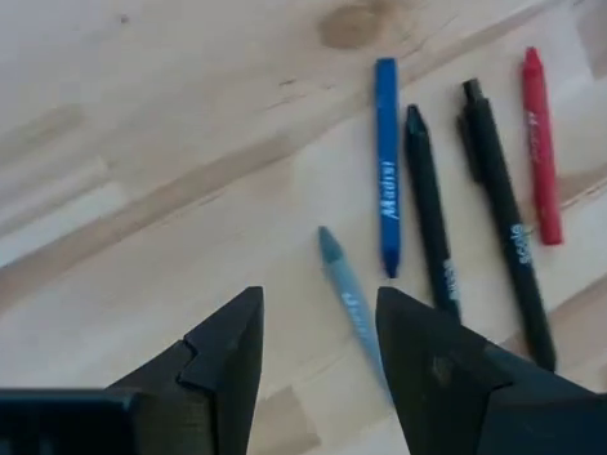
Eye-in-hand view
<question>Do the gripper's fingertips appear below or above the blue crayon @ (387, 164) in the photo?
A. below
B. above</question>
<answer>A. below</answer>
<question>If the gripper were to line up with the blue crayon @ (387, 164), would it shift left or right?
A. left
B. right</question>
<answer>B. right</answer>
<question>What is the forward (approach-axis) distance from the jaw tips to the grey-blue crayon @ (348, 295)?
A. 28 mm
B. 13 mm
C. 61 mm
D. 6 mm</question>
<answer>C. 61 mm</answer>
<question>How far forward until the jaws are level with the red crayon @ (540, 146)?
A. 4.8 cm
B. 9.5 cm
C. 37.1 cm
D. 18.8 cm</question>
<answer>B. 9.5 cm</answer>
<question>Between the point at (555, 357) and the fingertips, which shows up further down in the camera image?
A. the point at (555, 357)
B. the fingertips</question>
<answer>A. the point at (555, 357)</answer>
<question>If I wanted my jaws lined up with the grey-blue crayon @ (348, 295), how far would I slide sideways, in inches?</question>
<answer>0.6 in to the right</answer>
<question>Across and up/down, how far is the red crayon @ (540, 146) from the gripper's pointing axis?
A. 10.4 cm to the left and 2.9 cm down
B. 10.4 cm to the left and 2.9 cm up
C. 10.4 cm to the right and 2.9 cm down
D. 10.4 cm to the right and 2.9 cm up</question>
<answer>D. 10.4 cm to the right and 2.9 cm up</answer>
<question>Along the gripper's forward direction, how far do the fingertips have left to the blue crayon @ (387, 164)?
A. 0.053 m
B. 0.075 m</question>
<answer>B. 0.075 m</answer>
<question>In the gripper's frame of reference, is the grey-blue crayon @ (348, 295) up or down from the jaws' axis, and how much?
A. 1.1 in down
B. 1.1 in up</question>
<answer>A. 1.1 in down</answer>
